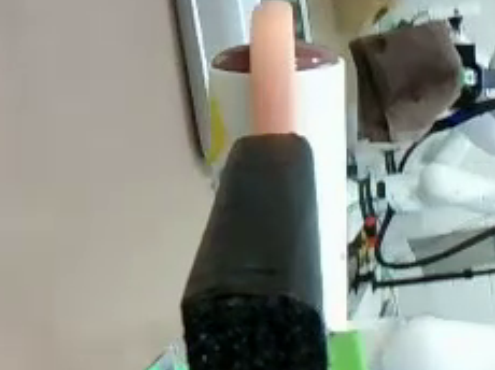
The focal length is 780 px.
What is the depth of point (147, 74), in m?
0.750
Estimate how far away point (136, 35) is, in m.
0.737
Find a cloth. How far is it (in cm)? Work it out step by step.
Position in the image: (407, 72)
Opposite edges: (402, 28), (415, 137)
Size in the image = sqrt((415 - 402)^2 + (137 - 28)^2) = 110 px
True size: about 13.8 cm
Depth = focal length * true size / size in the image = 780 * 13.8 / 110 = 97.9 cm
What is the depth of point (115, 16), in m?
0.693
